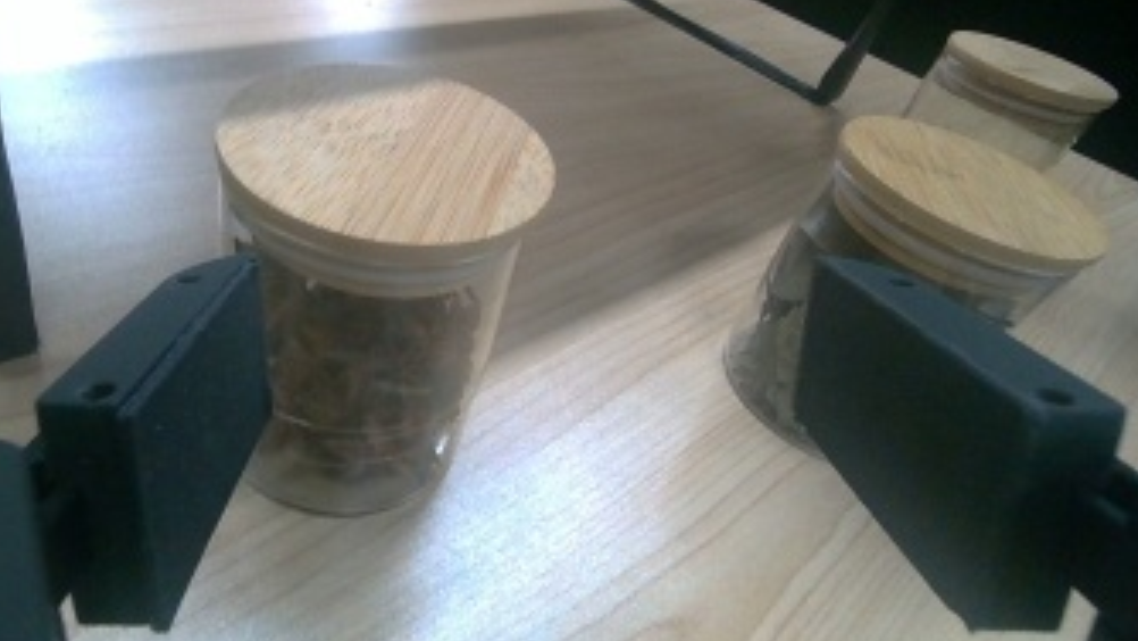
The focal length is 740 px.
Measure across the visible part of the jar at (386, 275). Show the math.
True span ~ 10.2 cm
Edge pixels: (386, 69), (386, 506)
Apparent span = 506 - 69 = 437 px
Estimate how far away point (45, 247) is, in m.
0.23
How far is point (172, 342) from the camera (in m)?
0.08
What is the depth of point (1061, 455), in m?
0.06
